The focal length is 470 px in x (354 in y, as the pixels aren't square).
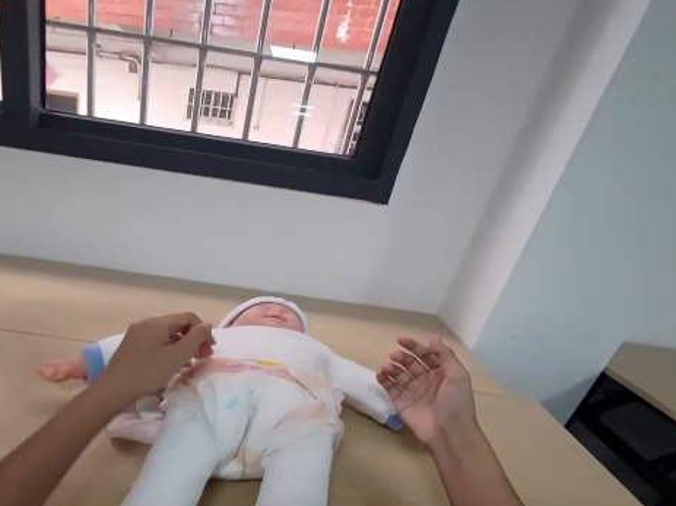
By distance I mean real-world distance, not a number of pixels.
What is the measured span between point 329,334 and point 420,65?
0.637 metres

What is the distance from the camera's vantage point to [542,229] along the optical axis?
2.622ft

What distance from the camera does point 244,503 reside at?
0.349 m

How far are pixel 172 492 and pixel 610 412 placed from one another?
1114 millimetres

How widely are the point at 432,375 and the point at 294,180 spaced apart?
2.026ft

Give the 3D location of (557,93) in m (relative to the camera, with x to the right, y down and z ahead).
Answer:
(0.341, -0.326, 0.840)

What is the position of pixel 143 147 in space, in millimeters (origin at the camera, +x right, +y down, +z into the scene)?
(-370, -261, 891)

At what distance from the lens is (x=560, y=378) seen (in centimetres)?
91.0

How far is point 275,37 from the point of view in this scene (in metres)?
4.537

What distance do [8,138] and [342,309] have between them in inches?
30.42

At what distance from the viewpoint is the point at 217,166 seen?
35.78 inches

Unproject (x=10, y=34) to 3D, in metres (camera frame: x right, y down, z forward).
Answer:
(-0.566, -0.494, 0.827)

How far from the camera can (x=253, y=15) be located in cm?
404.1

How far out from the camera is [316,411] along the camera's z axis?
1.264ft

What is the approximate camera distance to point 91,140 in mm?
880

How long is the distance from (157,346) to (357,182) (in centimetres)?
66.5

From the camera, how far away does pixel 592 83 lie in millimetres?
770
